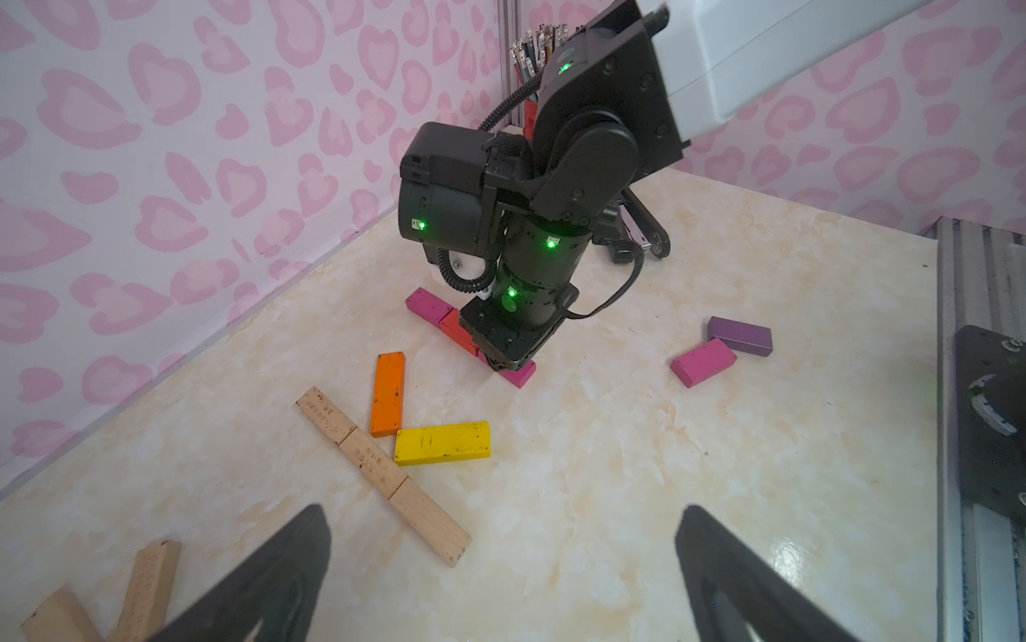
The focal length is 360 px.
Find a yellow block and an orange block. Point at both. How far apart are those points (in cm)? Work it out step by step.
Yellow block: at (442, 443), depth ≈ 34.2 cm
Orange block: at (387, 392), depth ≈ 38.1 cm
Gap in the image plane ≈ 7.5 cm
Depth gap = 38.1 − 34.2 = 3.9 cm
Total distance = √(gap in the image plane² + depth gap²) = √(7.5² + 3.9²) = 8.5 cm
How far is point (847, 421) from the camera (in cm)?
34.2
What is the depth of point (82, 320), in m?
0.383
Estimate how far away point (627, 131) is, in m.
0.141
